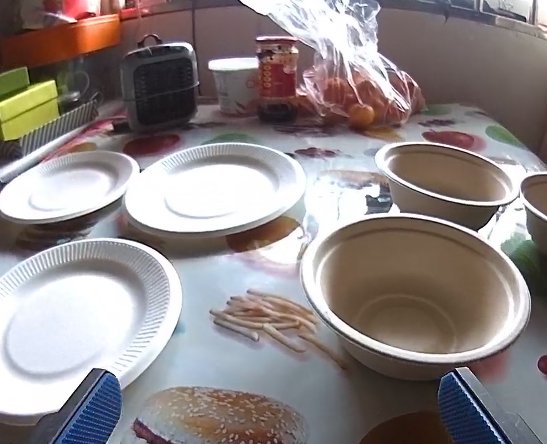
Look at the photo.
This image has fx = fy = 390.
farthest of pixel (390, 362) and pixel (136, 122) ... Pixel (136, 122).
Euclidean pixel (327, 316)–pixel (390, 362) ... 0.038 m.
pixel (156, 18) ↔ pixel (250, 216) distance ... 0.730 m.
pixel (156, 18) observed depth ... 0.805 m.
